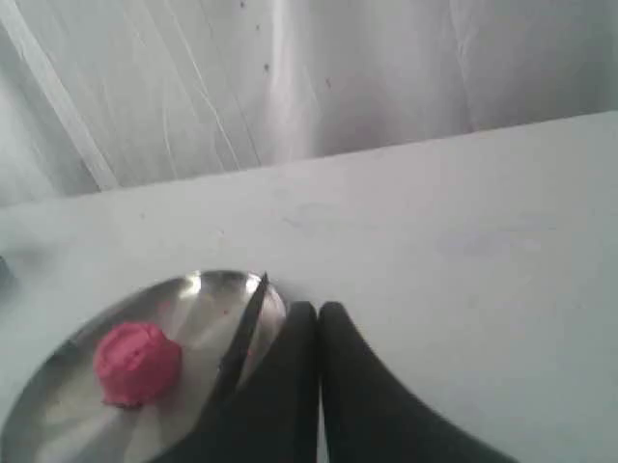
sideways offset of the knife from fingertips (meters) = 0.059 to the left
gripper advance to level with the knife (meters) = 0.289
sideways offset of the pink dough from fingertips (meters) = 0.149 to the left
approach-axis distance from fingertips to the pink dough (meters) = 0.252
